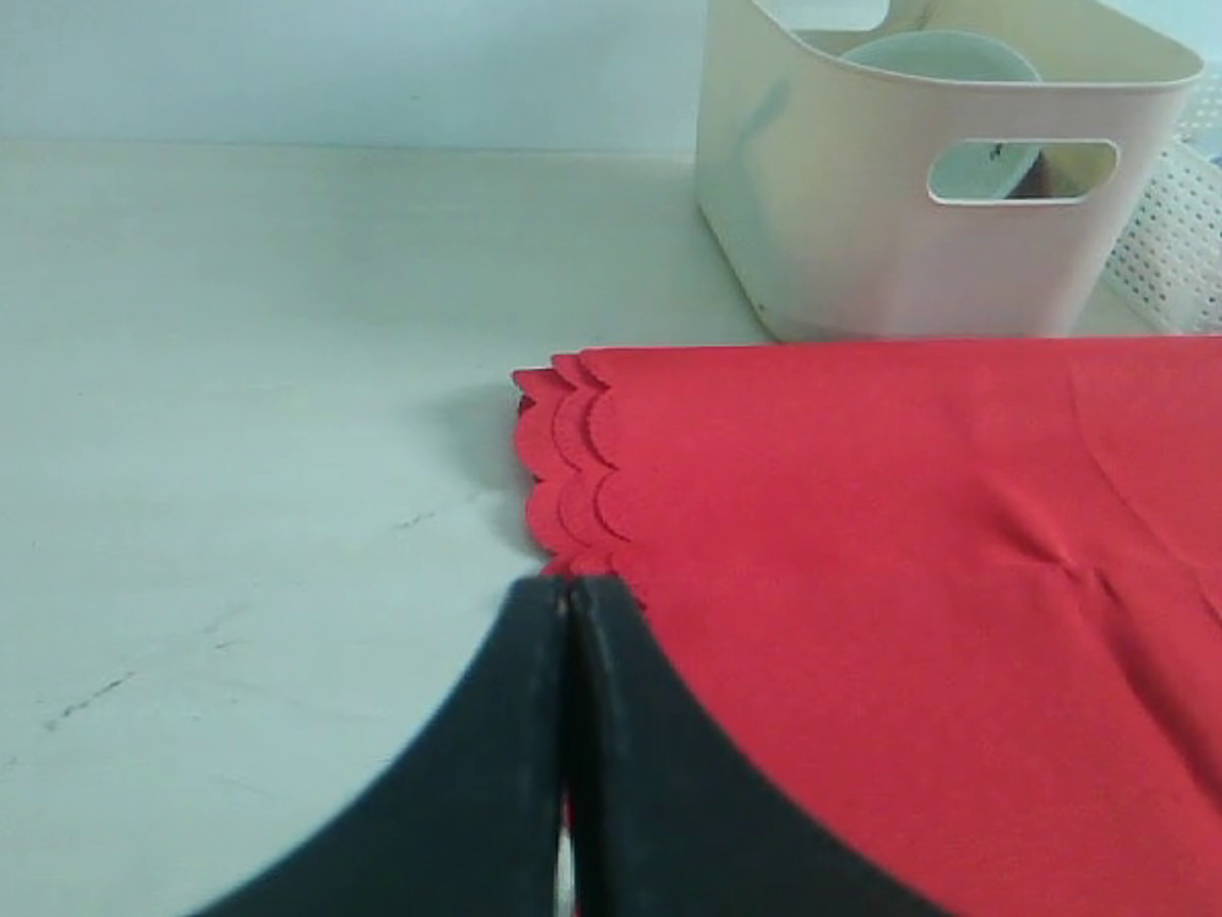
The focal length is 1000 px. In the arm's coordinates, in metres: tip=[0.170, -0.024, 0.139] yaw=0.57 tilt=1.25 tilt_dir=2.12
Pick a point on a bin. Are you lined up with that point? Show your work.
Bin: pixel (876, 225)
Going straight down, the gripper lands: below the image
Offset right in the image ≈ 0.134 m
Offset up in the image ≈ 0.296 m
Image right, in the arm's axes = (cos(yaw), sin(yaw)) = (cos(0.57), sin(0.57)) = (0.842, 0.540)
Image up, in the arm's axes = (-sin(yaw), cos(yaw)) = (-0.540, 0.842)
Move = offset right · image right + offset up · image up = 0.134 · (0.842, 0.540) + 0.296 · (-0.540, 0.842) = (-0.047, 0.322) m
Goal = tip + move = (0.170, -0.024) + (-0.047, 0.322) = (0.123, 0.298) m
Distance to move = √((-0.047)² + 0.322²) = 0.325 m
Lined up (within 0.02 m)? 0.325 ≥ 0.02, so no
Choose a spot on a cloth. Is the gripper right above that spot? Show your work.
Cloth: pixel (899, 551)
Going straight down, the gripper lands: below the image
Offset right in the image ≈ 0.129 m
Offset up in the image ≈ 0.176 m
Image right, in the arm's axes = (cos(yaw), sin(yaw)) = (cos(0.57), sin(0.57)) = (0.842, 0.540)
Image up, in the arm's axes = (-sin(yaw), cos(yaw)) = (-0.540, 0.842)
Move = offset right · image right + offset up · image up = 0.129 · (0.842, 0.540) + 0.176 · (-0.540, 0.842) = (0.014, 0.218) m
Goal = tip + move = (0.170, -0.024) + (0.014, 0.218) = (0.184, 0.194) m
Distance to move = √(0.014² + 0.218²) = 0.218 m
Lined up (within 0.02 m)? 0.218 ≥ 0.02, so no
